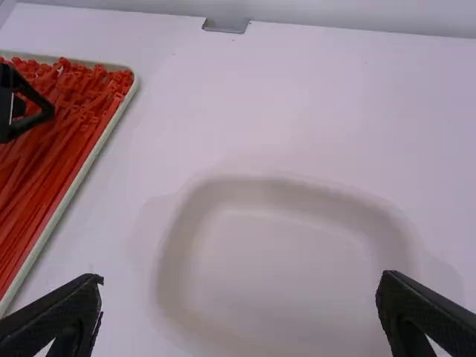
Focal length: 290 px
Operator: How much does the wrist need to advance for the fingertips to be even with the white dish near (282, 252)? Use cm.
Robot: 13.0 centimetres.
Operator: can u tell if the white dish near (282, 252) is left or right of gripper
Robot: Right.
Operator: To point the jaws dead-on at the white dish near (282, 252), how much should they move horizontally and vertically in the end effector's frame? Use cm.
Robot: 3.7 centimetres to the right; 9.2 centimetres down.
